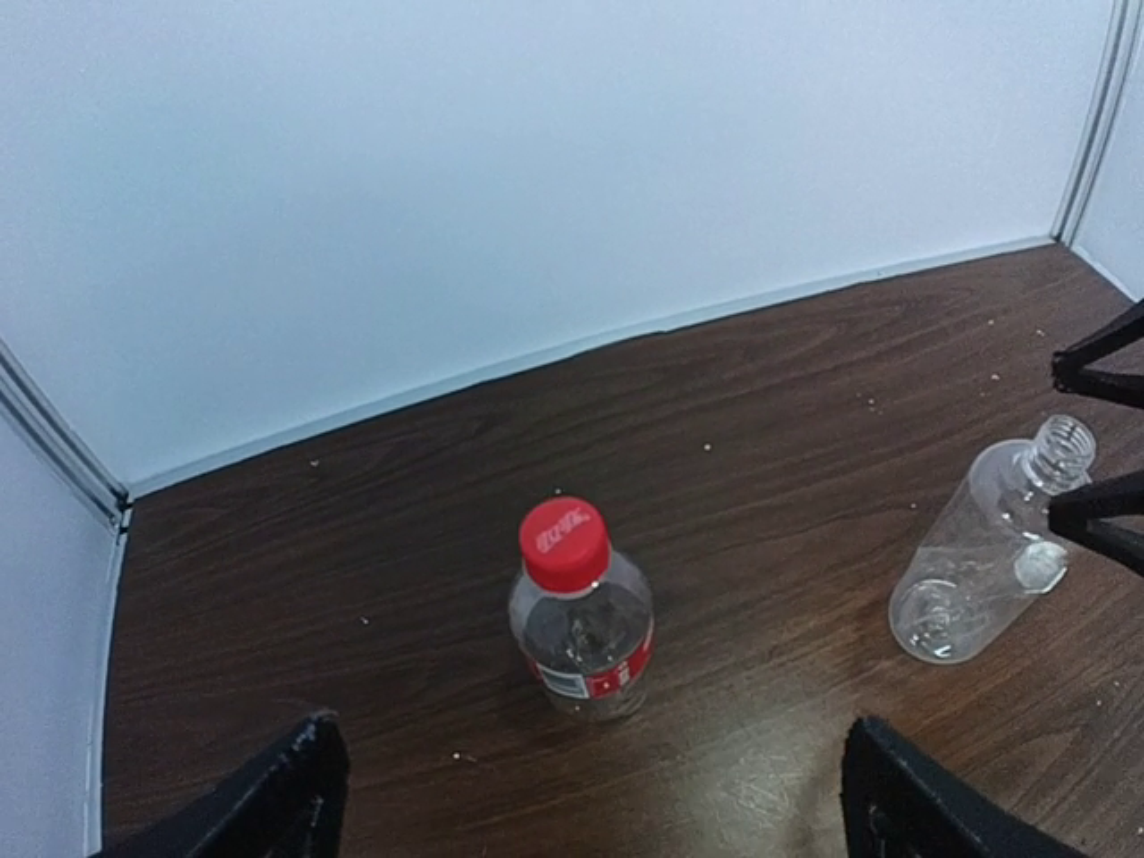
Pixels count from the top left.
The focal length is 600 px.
If the red cap @ (565, 546) were packed so it is in the same image column as the bottle @ (987, 558), would that mean pushing it right? Answer: yes
To slide the bottle @ (987, 558) away from the centre of the photo, which side of it should I push, left or right? Answer: left
